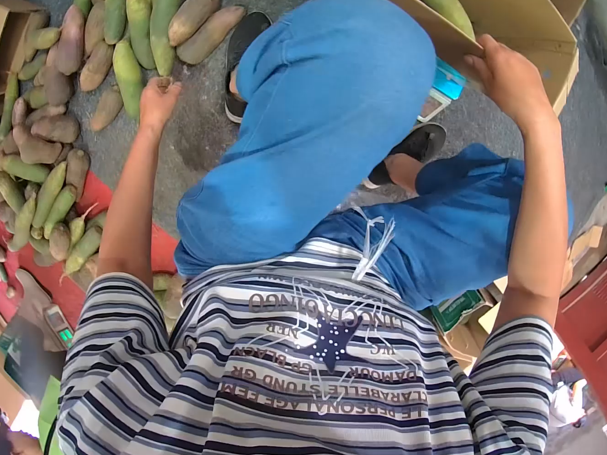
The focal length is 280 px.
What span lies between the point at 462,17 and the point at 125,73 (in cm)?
65.4

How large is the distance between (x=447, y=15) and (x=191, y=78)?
0.53 metres

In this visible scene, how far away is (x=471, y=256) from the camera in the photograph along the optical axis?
0.32m

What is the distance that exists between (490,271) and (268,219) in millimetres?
295

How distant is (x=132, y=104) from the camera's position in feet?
1.62

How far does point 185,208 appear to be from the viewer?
350 millimetres

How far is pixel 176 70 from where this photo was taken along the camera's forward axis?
510mm

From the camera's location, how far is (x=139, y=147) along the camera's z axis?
1.114ft

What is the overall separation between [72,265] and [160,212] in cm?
34.2

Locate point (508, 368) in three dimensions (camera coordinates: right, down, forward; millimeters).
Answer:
(194, 140, 191)

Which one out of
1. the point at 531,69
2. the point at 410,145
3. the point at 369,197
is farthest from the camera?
the point at 410,145

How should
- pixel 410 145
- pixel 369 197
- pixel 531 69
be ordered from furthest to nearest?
pixel 410 145 > pixel 369 197 > pixel 531 69

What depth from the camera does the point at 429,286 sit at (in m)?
0.38

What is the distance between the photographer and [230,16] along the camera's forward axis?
42.9 centimetres

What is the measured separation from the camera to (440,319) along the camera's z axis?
664 mm

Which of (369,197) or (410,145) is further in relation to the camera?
(410,145)

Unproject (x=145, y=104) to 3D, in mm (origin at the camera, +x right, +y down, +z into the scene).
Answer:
(-251, -190, 362)

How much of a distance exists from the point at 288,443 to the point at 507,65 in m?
0.38

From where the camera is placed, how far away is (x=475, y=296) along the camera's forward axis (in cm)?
61.7

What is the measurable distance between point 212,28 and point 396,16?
462mm

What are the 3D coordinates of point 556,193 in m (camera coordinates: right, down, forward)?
(0.262, -0.030, 0.201)

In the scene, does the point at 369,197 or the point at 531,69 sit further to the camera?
the point at 369,197
